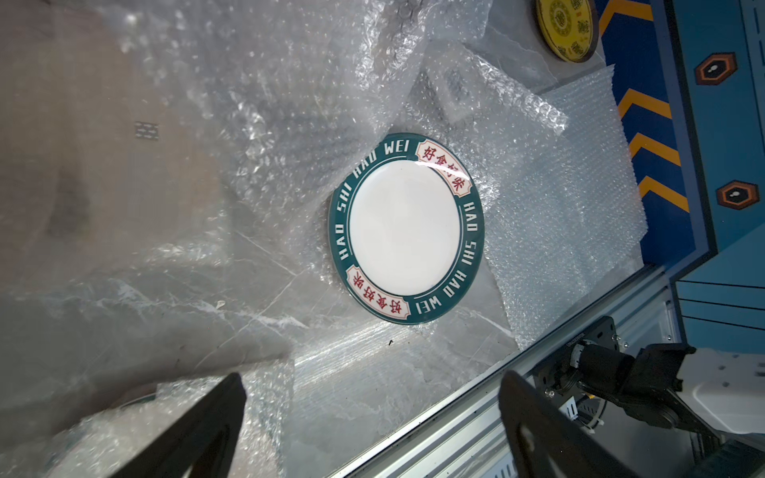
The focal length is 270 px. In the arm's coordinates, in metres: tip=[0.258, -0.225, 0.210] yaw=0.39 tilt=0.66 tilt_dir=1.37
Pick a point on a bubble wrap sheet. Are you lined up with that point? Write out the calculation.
Bubble wrap sheet: pixel (94, 449)
Where the gripper would land if lowered vertically: (298, 301)
Gap right in the image ~ -0.142 m
Gap up in the image ~ -0.083 m
Image right, in the arm's axes = (cos(yaw), sin(yaw)) = (cos(0.39), sin(0.39)) = (0.925, 0.380)
Image up, in the arm's axes = (-sin(yaw), cos(yaw)) = (-0.380, 0.925)
Move = gap right * image right + gap up * image up = -0.142 * (0.925, 0.380) + (-0.083) * (-0.380, 0.925) = (-0.100, -0.131) m
Target = tip + move = (0.258, -0.225) + (-0.100, -0.131) = (0.158, -0.356) m
Length of the move = sqrt((-0.100)**2 + (-0.131)**2) = 0.165 m
Lined up (within 0.02 m)? 0.165 >= 0.02, so no
